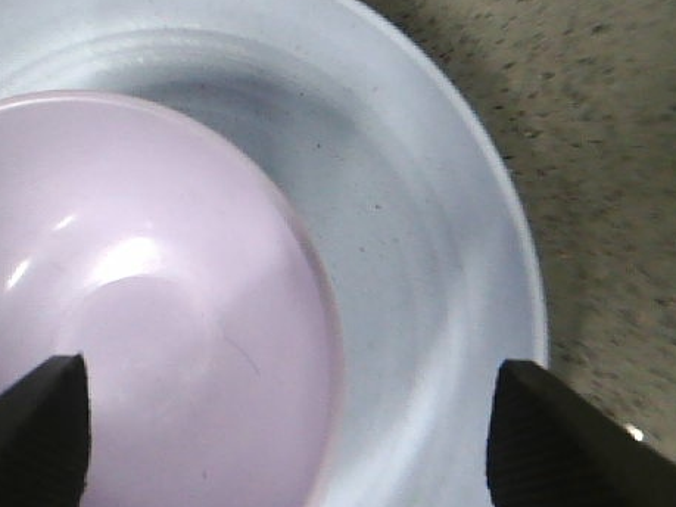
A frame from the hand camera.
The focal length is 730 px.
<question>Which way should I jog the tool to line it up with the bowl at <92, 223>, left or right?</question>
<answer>left</answer>
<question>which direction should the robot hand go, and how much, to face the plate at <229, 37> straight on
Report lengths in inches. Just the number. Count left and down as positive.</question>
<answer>[1, -2]</answer>
